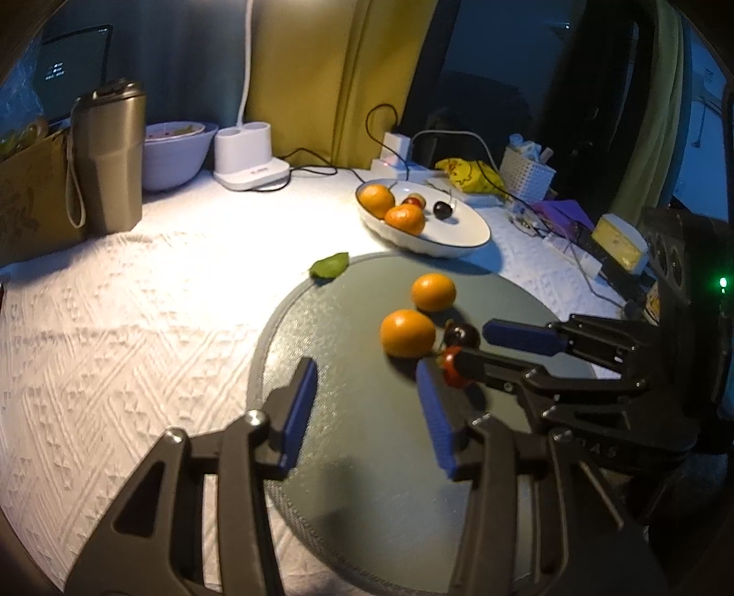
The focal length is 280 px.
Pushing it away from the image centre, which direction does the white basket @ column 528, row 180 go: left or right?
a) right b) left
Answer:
a)
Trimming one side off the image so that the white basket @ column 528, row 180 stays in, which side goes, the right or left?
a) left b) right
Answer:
a)
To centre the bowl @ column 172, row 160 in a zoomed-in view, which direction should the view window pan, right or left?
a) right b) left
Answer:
b)
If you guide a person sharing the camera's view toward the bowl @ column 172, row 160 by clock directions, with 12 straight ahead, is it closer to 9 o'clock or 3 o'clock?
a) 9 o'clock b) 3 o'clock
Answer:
a)
